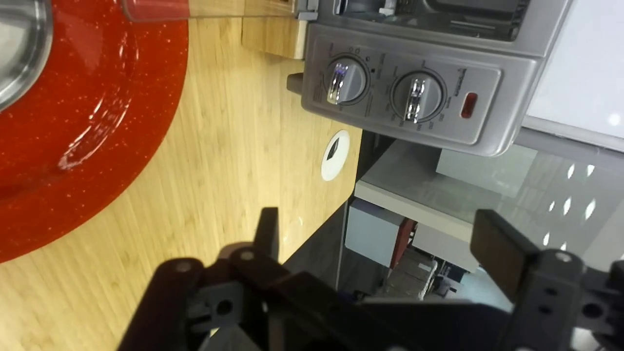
(1) Which one is closer up, point (x=264, y=128) or the top knob located at (x=418, y=96)?
Solution: I'd say the top knob located at (x=418, y=96).
(2) What is the distance between the camera and point (x=68, y=267), in centimetres?
Solution: The camera is 28.1 cm from point (x=68, y=267).
(3) Next: depth of point (x=544, y=95) minus depth of point (x=66, y=197). Use centimetres.
Solution: Approximately 27.9 cm.
(4) i need the depth for point (x=371, y=281)
Use centimetres.
Solution: Looks like 471.5 cm.
(5) Please report the distance between the lens and point (x=368, y=106). Use centimetres.
Solution: Depth: 30.1 cm.
(6) Point (x=368, y=106) is how far from the top knob located at (x=418, y=96), in centimetres?
Solution: approx 4.8 cm
